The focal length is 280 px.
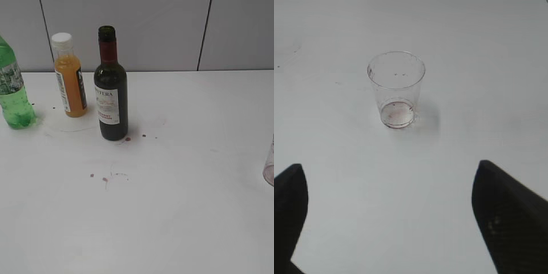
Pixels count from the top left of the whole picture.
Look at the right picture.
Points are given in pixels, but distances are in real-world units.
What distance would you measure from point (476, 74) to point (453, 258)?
11.29 inches

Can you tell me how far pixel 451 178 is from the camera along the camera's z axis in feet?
1.176

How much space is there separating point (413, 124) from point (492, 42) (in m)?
0.233

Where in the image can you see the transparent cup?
(396,88)

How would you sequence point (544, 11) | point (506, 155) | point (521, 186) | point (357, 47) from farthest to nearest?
point (544, 11)
point (357, 47)
point (506, 155)
point (521, 186)

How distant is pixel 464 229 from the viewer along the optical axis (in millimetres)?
324

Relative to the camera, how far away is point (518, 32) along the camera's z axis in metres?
0.526

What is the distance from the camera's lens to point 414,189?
1.142 ft

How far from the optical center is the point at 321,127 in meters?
0.397

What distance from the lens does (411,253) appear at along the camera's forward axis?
1.006 ft

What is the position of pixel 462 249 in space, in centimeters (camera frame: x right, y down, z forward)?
(5.4, 12.1, 31.1)

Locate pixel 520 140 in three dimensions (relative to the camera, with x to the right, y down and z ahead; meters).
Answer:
(0.148, 0.004, 0.393)

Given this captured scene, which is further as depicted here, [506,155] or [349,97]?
[349,97]

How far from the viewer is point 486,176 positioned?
11.1 centimetres

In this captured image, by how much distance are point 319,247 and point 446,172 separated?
17.3 centimetres

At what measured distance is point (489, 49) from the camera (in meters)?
0.500

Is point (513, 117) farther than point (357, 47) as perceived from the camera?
No

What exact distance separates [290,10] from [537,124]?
513 millimetres
